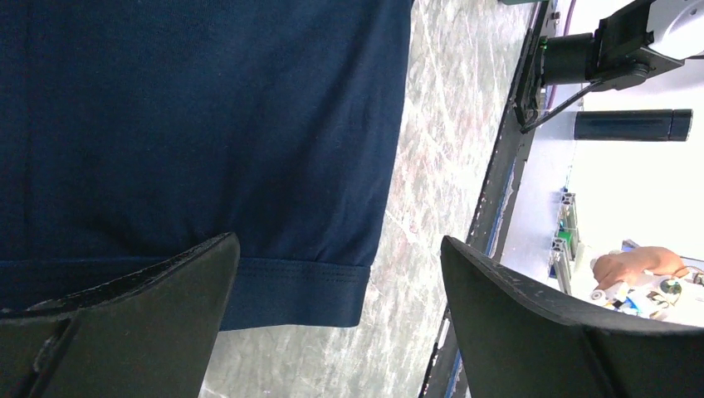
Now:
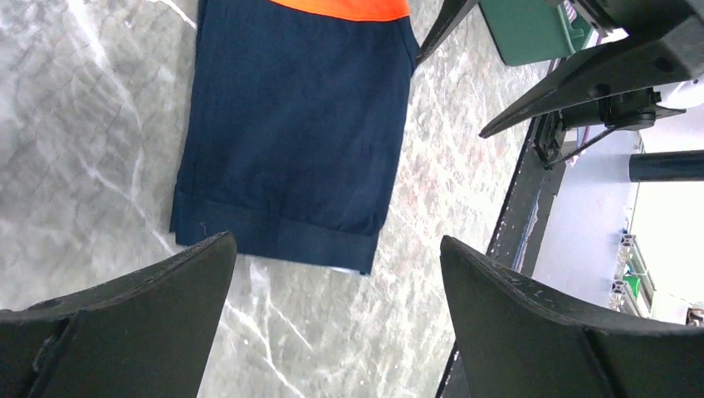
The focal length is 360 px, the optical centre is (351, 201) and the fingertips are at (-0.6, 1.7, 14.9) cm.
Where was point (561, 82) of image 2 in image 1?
out of view
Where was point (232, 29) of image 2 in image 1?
out of view
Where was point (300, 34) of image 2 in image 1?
out of view
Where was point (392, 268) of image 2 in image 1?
[375, 282]
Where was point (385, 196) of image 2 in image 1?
[382, 194]
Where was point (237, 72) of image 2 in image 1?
out of view
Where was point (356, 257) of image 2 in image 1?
[342, 304]
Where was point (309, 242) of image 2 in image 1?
[274, 290]
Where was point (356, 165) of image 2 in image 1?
[342, 147]
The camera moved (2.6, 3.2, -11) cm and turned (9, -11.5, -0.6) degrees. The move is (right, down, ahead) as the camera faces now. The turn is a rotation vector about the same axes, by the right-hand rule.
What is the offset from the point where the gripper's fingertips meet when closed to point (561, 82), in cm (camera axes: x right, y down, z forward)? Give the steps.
Match in image 1: out of view, so can't triangulate
Estimated depth: about 18.5 cm
Right of the camera: about 11.0 cm
Down from the camera: about -6.2 cm
Offset = (right, down, depth) - fingertips = (11.0, -6.2, 18.5) - (-0.6, 1.7, 14.9) = (11.6, -7.9, 3.6) cm
Between the fingers? no
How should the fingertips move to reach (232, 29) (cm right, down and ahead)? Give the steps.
Match in image 1: out of view, so can't triangulate
Estimated depth: about 23.3 cm
Right of the camera: about -7.7 cm
Down from the camera: about -11.3 cm
Offset = (right, down, depth) - fingertips = (-7.7, -11.3, 23.3) - (-0.6, 1.7, 14.9) = (-7.1, -13.0, 8.4) cm
Between the fingers? no
